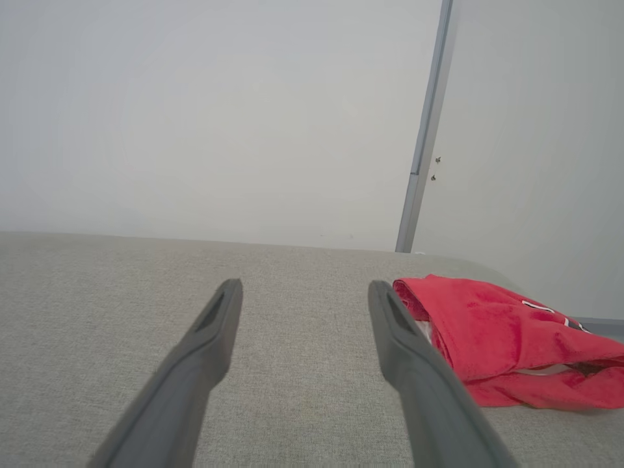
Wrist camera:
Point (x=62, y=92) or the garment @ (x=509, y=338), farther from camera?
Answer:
Point (x=62, y=92)
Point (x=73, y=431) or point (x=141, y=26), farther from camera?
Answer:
Point (x=141, y=26)
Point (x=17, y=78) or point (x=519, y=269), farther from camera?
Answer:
Point (x=519, y=269)
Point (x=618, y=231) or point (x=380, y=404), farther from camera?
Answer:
Point (x=618, y=231)
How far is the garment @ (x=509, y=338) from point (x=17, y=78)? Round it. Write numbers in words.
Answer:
Eighty-five centimetres
